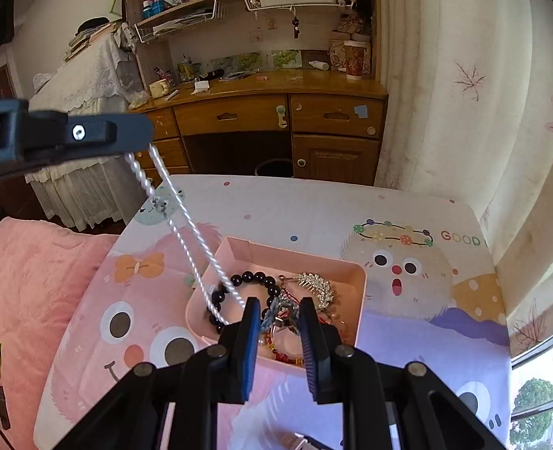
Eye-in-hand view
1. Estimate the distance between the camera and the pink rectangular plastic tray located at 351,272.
Approx. 27.1 cm
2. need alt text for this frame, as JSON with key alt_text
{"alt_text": "Black gripper over a pink tray of bracelets on a cartoon-print tabletop, with a wooden desk behind"}
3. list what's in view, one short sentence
A black gripper, a pink tray of beaded jewelry on a cartoon-print table, a wooden desk, a pink cushioned surface and pale curtains.
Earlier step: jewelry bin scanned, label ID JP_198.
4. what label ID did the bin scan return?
JP_198
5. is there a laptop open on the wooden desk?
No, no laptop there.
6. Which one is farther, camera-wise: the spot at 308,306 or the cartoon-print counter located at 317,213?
The cartoon-print counter located at 317,213
